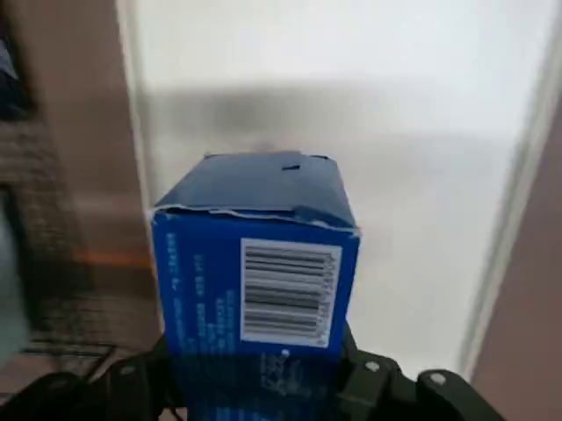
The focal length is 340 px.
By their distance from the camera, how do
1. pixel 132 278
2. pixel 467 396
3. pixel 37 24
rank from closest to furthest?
pixel 467 396 < pixel 37 24 < pixel 132 278

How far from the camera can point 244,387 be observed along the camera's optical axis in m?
0.11

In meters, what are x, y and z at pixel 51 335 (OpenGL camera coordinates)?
(-0.227, -0.119, -0.328)

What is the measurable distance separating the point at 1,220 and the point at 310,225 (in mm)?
307

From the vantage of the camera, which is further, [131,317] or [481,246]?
[131,317]

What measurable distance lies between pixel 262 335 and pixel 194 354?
0.074ft

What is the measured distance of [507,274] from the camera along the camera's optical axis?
248 mm

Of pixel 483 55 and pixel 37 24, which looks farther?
pixel 37 24

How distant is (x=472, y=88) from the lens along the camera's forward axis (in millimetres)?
205

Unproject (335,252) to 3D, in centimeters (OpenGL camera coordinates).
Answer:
(1.3, -0.9, -8.4)

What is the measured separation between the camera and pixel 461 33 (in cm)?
19.5

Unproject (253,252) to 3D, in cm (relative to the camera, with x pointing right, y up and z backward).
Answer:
(-0.8, -1.0, -8.6)

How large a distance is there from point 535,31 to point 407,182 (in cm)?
10.8

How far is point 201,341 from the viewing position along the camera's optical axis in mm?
100

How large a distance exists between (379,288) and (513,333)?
113mm

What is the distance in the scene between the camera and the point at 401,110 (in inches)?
8.43

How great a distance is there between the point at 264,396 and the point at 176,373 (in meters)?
0.03

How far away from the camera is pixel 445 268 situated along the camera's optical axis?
0.25m

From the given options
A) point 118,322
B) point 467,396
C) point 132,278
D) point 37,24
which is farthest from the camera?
point 118,322

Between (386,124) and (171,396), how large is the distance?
19.0cm

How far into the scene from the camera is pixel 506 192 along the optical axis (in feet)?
0.74

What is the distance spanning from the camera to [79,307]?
31.1 cm

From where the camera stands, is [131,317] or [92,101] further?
[131,317]
